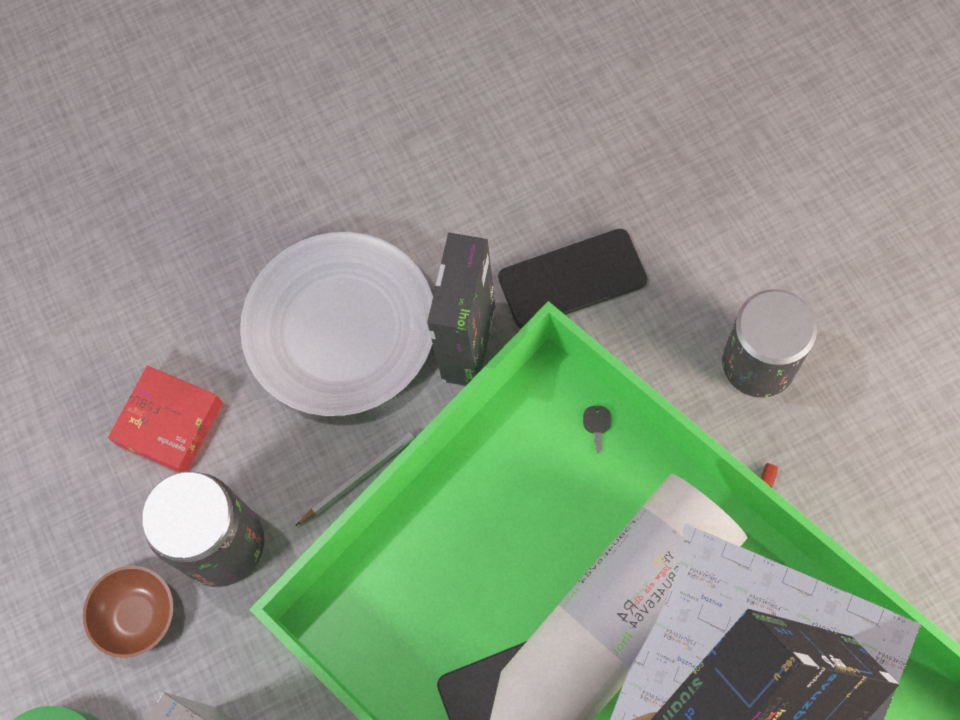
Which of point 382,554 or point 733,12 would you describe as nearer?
point 382,554

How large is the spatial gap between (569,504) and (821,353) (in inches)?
11.66

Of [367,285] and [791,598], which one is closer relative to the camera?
[791,598]

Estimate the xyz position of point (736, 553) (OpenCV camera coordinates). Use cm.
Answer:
(21.6, 16.3, 108.6)

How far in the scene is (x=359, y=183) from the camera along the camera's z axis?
1375 mm

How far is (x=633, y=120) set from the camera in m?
1.383

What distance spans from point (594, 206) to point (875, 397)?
0.345m

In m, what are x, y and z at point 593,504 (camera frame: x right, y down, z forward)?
(0.110, 0.140, 1.246)

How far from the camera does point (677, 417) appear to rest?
1195 mm

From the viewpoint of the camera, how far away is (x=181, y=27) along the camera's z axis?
1.451 metres

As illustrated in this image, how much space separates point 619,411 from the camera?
50.19 inches

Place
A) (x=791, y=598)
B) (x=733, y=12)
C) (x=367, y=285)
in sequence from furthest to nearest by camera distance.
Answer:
(x=733, y=12), (x=367, y=285), (x=791, y=598)

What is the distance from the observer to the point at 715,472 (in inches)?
48.51

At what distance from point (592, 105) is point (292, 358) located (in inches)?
16.65

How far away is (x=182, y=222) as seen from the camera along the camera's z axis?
1.371 m

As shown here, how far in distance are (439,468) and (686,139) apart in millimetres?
442

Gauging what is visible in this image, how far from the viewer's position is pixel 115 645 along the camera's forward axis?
3.989 ft
